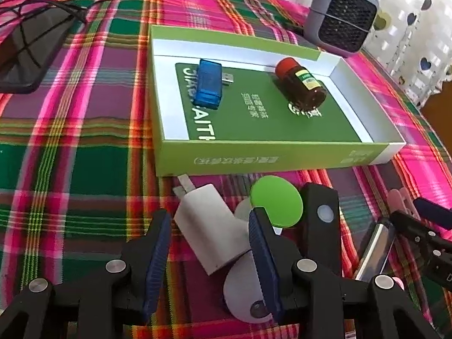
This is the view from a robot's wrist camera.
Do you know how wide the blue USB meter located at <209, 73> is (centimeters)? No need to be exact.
2 centimeters
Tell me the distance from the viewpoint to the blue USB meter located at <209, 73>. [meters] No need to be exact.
0.23 meters
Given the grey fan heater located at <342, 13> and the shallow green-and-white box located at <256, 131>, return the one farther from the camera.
the grey fan heater
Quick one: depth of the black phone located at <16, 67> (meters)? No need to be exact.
0.19 meters
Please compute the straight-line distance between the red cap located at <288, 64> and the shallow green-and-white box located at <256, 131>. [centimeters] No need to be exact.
9 centimeters
